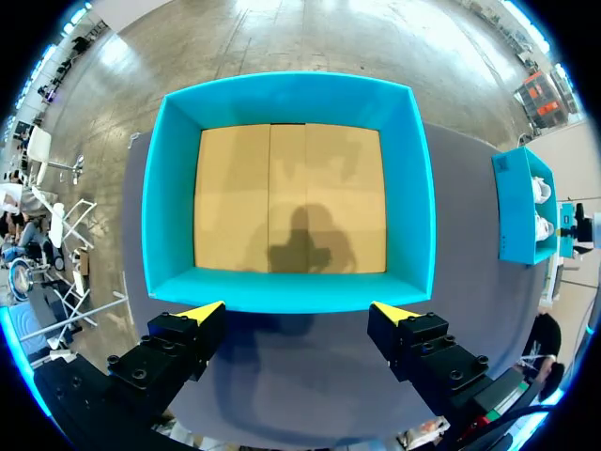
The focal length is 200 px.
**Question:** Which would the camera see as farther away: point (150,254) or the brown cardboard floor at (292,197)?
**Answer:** the brown cardboard floor at (292,197)

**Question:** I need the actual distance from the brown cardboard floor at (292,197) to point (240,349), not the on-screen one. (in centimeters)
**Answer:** about 31.9 cm

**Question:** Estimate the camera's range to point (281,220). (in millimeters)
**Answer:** about 336 mm

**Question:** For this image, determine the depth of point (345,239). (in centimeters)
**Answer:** about 33.6 cm

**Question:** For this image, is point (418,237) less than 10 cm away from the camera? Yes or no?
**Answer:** no

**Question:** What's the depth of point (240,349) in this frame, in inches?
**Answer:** about 13.4 in

